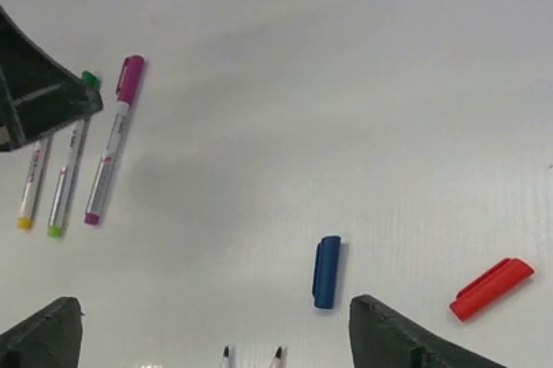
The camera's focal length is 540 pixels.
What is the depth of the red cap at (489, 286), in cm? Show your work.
True span ≈ 4.0 cm
Opposite edges: (454, 311), (523, 262)
Span in the image = √((523 - 454)² + (311 - 262)²) = 85 px
Distance from the camera = focal length · true span / span in the image = 540 · 4.0 / 85 = 25.4 cm
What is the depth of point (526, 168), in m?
0.280
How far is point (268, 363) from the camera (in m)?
0.315
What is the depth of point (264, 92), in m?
0.370
